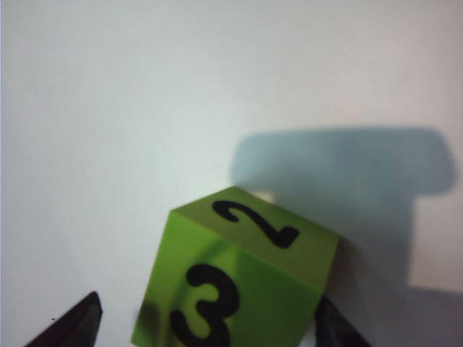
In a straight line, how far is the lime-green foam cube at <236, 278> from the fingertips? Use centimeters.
That's about 1.3 centimeters.
